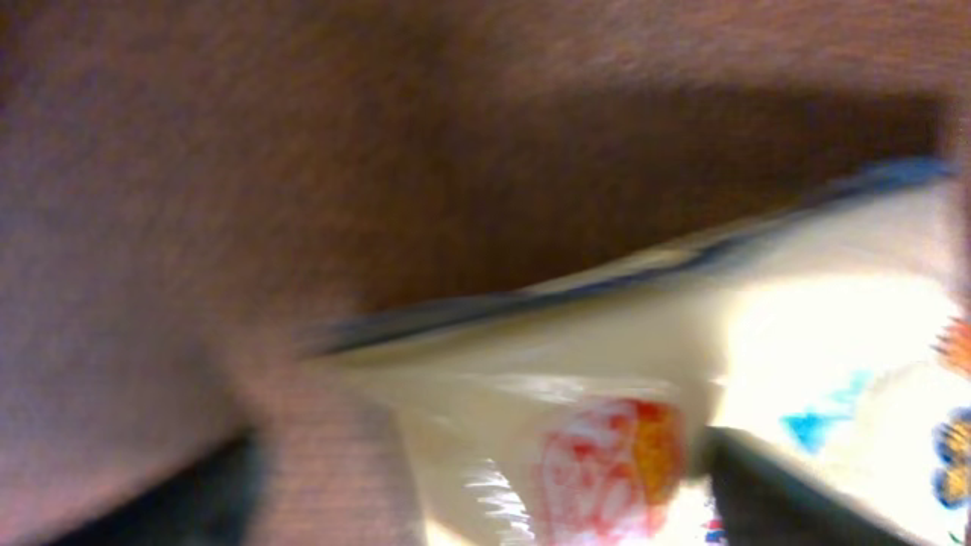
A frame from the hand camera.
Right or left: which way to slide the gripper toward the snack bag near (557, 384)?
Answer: right
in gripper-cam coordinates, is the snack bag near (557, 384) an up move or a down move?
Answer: up
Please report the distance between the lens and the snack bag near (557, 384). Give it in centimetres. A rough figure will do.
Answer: 9
